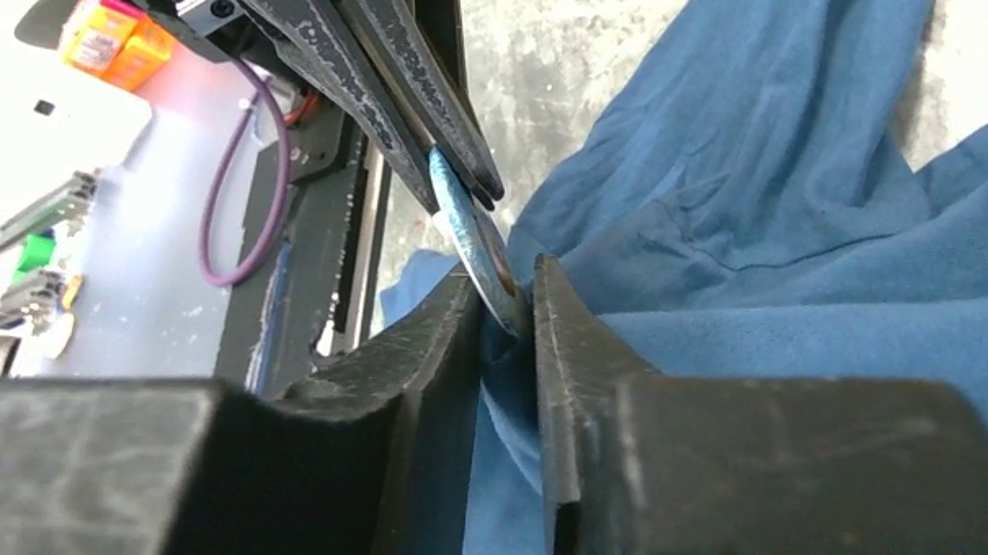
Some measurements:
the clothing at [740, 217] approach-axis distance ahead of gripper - 0.047 metres
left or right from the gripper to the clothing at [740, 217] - Right
